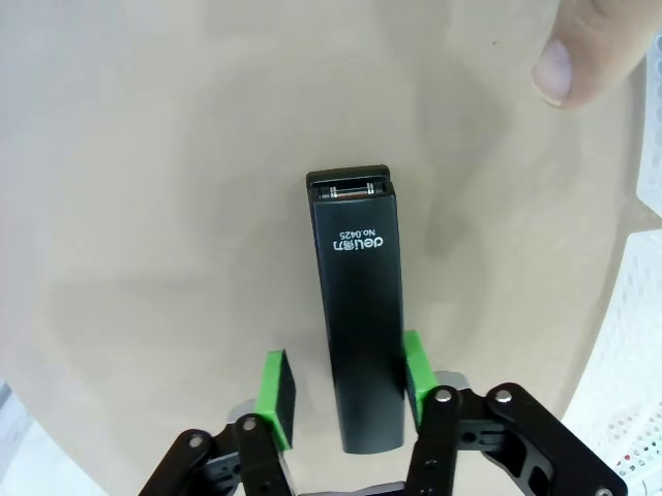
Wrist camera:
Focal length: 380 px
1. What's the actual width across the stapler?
About 27 mm.
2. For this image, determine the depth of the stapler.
About 127 mm.
